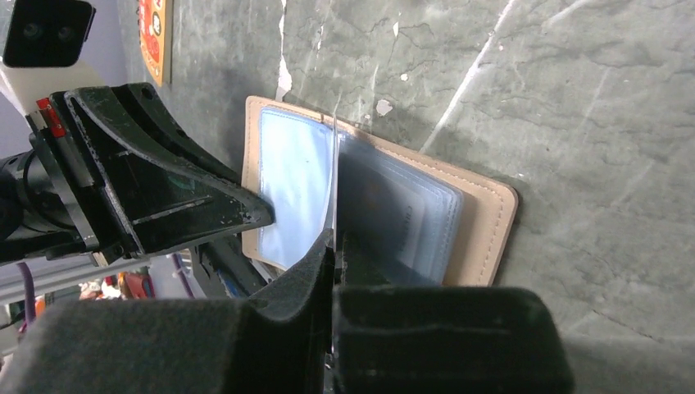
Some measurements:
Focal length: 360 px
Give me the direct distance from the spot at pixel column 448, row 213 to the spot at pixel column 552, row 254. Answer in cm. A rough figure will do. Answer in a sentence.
The distance of the spot at pixel column 448, row 213 from the spot at pixel column 552, row 254 is about 3 cm.
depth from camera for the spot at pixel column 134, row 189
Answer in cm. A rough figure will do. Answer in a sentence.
Measured from the camera, the spot at pixel column 134, row 189 is 21 cm away.
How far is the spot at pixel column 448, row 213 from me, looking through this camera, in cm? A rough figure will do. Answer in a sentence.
The distance between the lens and the spot at pixel column 448, row 213 is 12 cm.
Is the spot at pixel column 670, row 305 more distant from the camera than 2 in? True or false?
true
